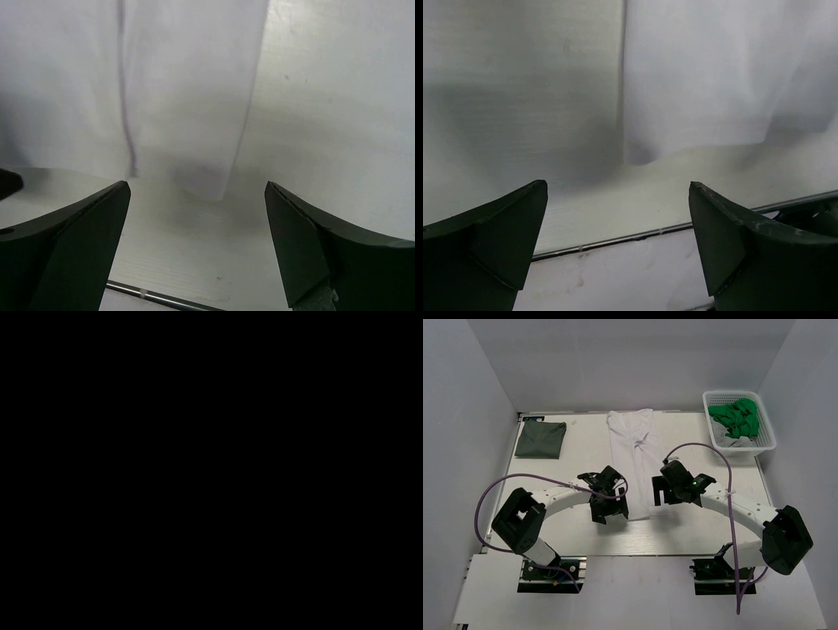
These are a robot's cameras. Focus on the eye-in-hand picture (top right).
(1) distance from camera to the white cloth at column 695, row 72? In centimetres, please.
Solution: 16.7
(2) Which is nearer to the camera, would you say: pixel column 800, row 146 or pixel column 584, row 144?
Solution: pixel column 584, row 144
(3) How far is pixel column 816, row 228 from me, looking through this camera? In centimetres, please.
Solution: 39.4
(4) How far does pixel column 776, row 63 sit from the white cloth at column 695, row 72? In centimetres, please.
Solution: 6.7
(5) Estimate how far from the lens pixel column 646, row 299 is. In centimetres, please.
Solution: 47.2
(6) what depth is pixel column 776, row 63 at
In centimetres, please.
Solution: 18.4
(7) what's the gap in depth from pixel column 644, row 72 to pixel column 793, row 160
In centimetres, please.
Solution: 13.7
(8) So how far is pixel column 816, row 228 from pixel column 646, row 299? In centimetres, please.
Solution: 31.2
